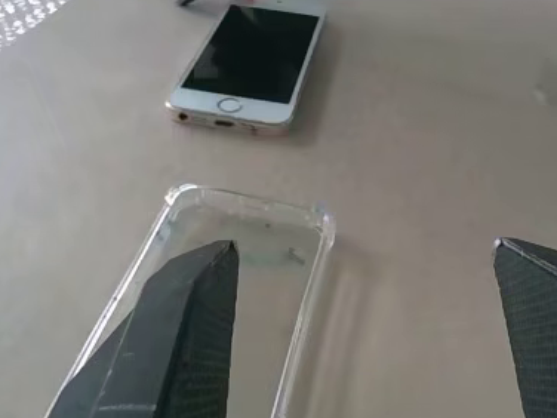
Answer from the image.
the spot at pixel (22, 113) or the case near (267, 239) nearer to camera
The case near (267, 239).
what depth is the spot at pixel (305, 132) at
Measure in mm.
~254 mm.
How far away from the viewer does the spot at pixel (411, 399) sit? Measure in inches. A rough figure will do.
~6 in.
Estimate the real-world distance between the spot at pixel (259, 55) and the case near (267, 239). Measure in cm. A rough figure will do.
~12 cm.
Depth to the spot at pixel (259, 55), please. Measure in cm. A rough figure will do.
~29 cm.
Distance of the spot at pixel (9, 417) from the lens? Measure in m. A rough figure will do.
~0.16 m.
